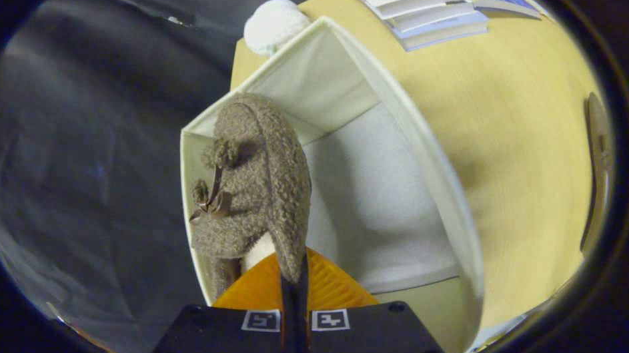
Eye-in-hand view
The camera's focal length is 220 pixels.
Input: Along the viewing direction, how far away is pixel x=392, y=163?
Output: 24 centimetres
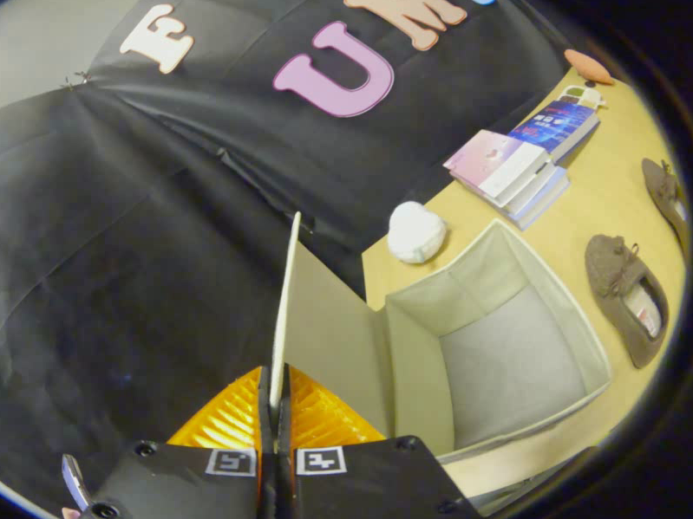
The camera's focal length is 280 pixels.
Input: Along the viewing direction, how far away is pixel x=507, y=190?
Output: 43 centimetres
